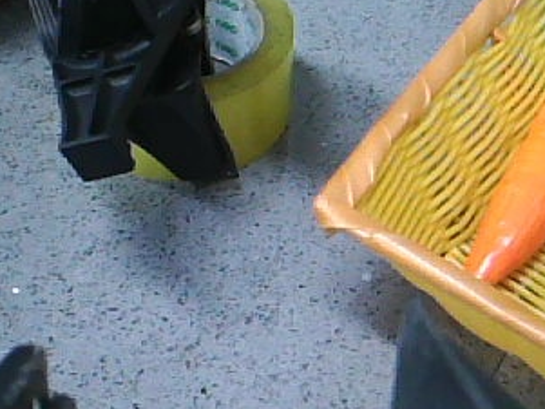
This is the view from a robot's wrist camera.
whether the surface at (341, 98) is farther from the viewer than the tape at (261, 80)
Yes
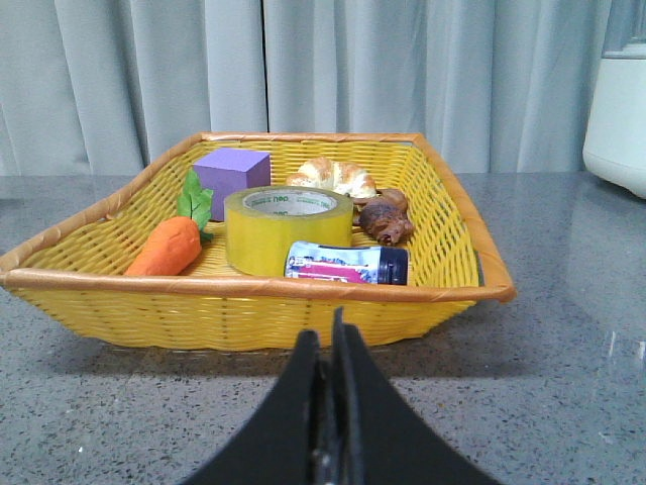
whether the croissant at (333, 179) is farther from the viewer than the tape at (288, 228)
Yes
